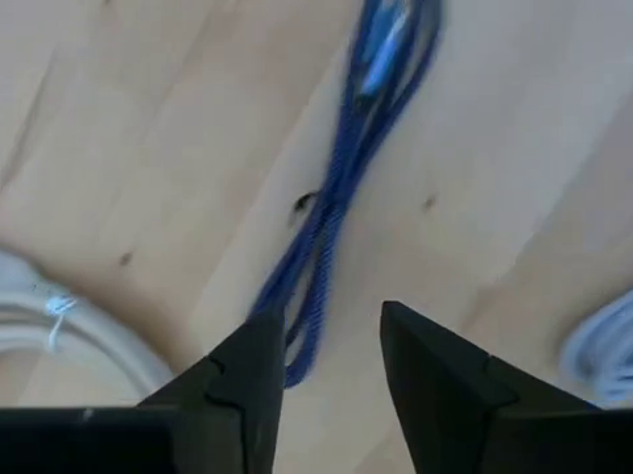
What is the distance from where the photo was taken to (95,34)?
0.154 m

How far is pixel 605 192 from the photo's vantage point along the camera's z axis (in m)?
0.151

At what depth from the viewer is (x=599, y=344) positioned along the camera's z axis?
15.1 centimetres

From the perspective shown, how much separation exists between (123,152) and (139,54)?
36mm

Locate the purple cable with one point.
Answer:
(330, 237)

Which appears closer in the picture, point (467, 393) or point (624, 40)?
point (467, 393)

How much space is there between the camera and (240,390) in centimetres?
6.2

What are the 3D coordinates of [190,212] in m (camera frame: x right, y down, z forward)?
(-0.048, -0.009, 0.160)

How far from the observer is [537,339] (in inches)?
6.23

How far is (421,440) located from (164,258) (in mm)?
117

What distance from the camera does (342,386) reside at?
0.539 feet

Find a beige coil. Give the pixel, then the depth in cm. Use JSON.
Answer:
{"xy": [12, 323], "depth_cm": 15.4}

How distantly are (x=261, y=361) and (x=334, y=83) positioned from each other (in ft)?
0.363

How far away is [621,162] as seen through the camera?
150 mm

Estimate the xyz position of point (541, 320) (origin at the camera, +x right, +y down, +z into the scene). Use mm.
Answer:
(80, 30, 157)

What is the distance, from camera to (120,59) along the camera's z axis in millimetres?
155

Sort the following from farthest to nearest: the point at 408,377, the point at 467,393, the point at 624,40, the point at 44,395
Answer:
the point at 44,395, the point at 624,40, the point at 408,377, the point at 467,393

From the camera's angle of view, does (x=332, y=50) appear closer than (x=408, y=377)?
No

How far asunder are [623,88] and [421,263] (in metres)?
0.087
